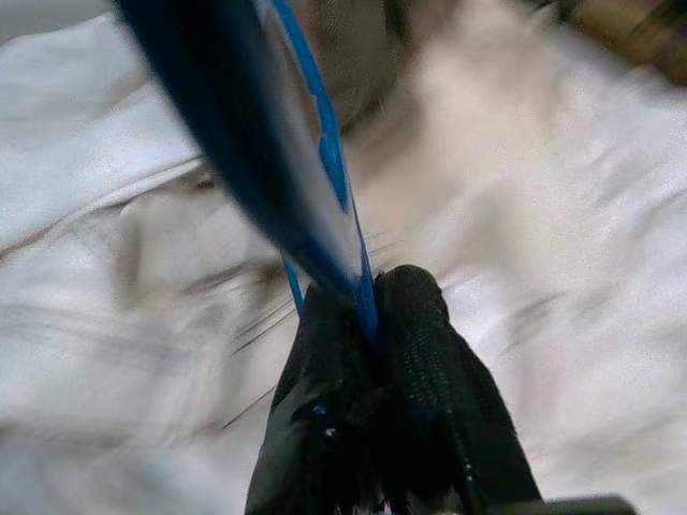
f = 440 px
Given the surface at (485, 61) and the surface at (9, 467), the farther one from the lens is the surface at (485, 61).
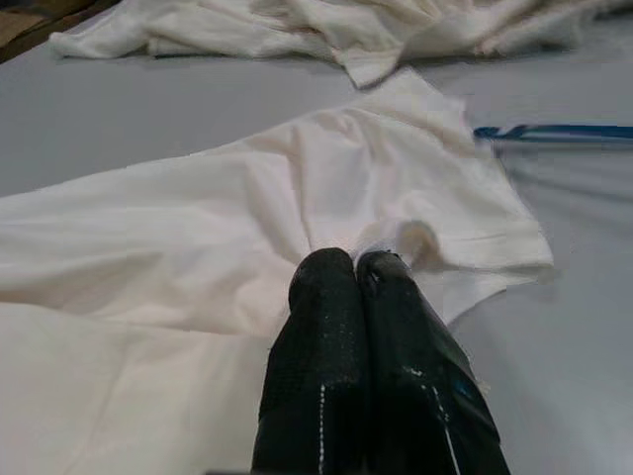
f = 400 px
Given the white shirt near (326, 178) and the surface at (240, 37), the farther one from the lens is the surface at (240, 37).
